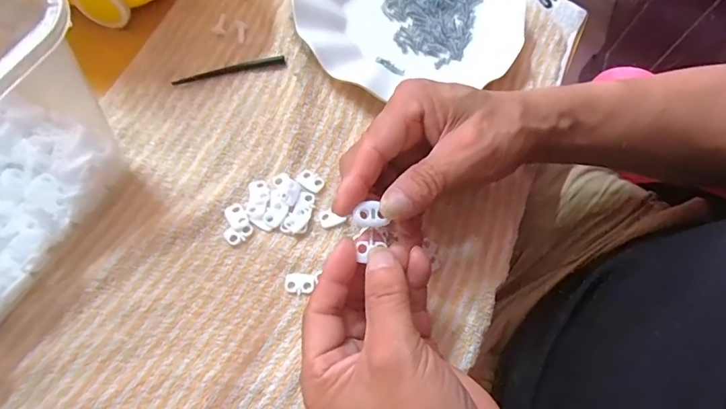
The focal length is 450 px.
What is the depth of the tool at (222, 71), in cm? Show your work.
Opposite edges: (172, 81), (285, 60)
Physical size across the view ≈ 8.9 cm
Size in the image = √((285 − 172)² + (81 − 60)²) = 115 px
Distance = focal length × physical size ÷ size in the image = 450 × 8.9 ÷ 115 = 34.8 cm
